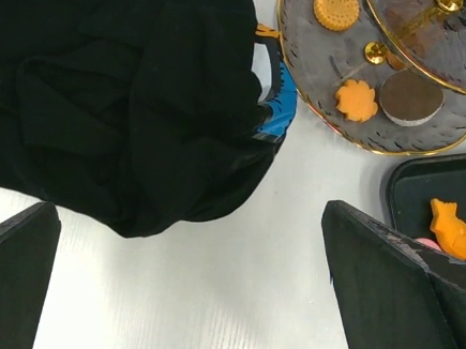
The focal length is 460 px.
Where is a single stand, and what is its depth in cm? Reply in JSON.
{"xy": [307, 50], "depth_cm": 46.6}
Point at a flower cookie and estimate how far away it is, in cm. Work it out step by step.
Location: (356, 100)
Opposite edges: (356, 80), (356, 121)
Size in the image = 121 - 80 = 41 px
Physical size: about 4.1 cm
Depth = focal length * physical size / size in the image = 460 * 4.1 / 41 = 46.0 cm
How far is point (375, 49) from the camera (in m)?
0.476
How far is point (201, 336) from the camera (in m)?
0.395
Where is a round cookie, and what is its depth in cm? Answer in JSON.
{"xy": [335, 8], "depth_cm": 46.8}
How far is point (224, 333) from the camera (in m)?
0.399
